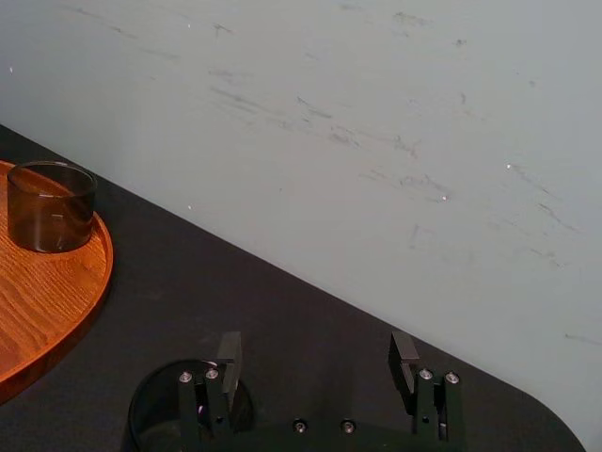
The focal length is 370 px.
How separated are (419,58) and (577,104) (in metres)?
0.14

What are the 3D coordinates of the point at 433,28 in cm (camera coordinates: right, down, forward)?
(11.6, -18.1, 32.8)

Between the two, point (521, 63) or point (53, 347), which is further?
point (521, 63)

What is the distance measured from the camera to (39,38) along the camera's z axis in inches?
17.89

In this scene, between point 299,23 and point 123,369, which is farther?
point 299,23

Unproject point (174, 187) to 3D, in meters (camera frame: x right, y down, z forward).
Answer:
(-0.161, -0.055, 0.465)

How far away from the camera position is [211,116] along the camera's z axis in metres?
0.42

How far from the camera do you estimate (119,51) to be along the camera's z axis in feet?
1.40

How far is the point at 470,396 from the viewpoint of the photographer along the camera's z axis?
0.36 m

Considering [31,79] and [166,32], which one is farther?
[31,79]

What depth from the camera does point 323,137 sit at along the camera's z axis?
0.39m

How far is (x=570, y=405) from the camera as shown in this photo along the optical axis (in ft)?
1.31

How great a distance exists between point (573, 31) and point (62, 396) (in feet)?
1.52

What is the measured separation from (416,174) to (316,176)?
10.5cm

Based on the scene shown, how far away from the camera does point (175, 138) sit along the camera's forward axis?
442 millimetres

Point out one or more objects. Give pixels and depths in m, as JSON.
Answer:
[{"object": "matte black table", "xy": [283, 321], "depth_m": 0.367}]

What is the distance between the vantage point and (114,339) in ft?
0.92

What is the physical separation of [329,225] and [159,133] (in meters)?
0.23
